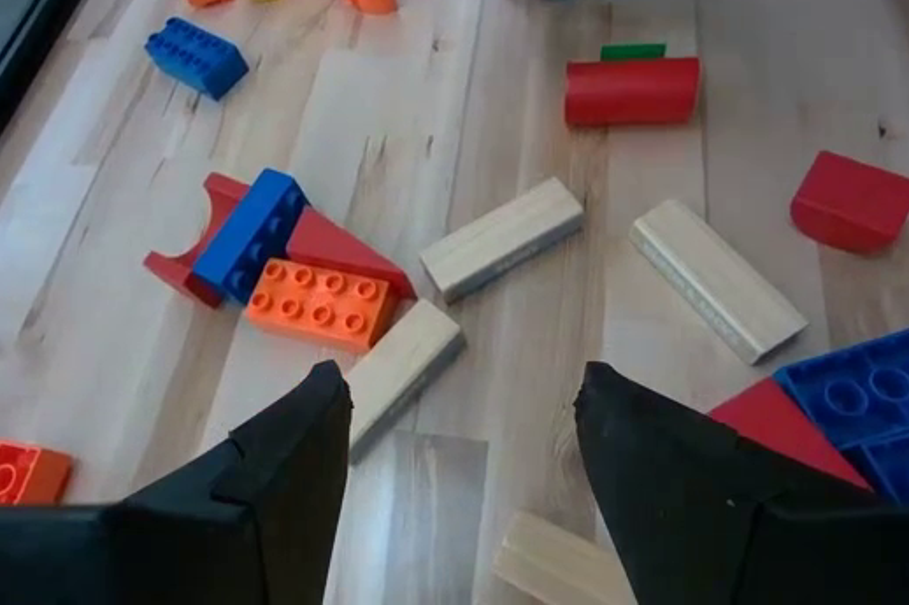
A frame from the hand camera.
I'm about to grab the orange block seen at (323, 306). How wide is it?
0.033 m
Please, the length of the red cylinder?
0.060 m
Does a 0.049 m opening suffice to grasp the red cylinder across its width? (yes/no)
yes
